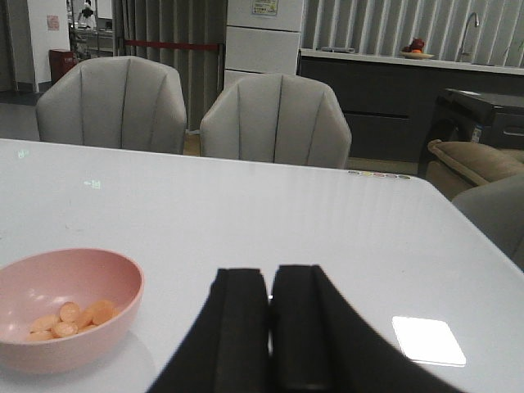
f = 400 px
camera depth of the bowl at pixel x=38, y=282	367 millimeters
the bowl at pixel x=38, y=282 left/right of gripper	left
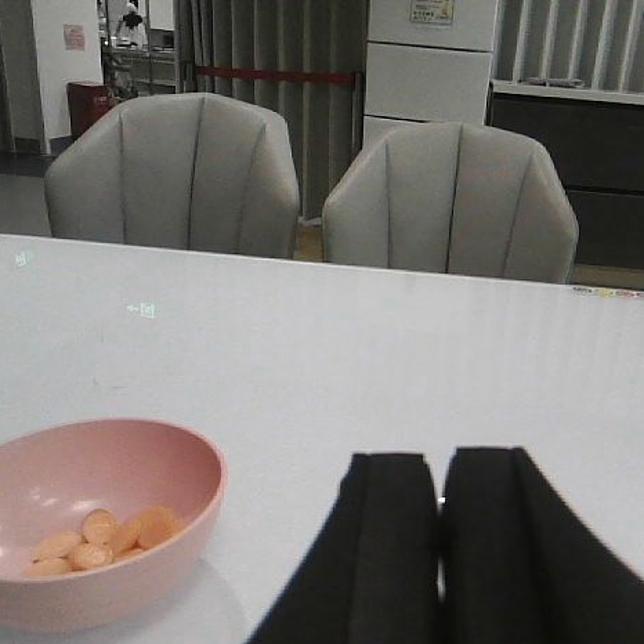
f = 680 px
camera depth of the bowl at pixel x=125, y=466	386 millimeters
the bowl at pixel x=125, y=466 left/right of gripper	left
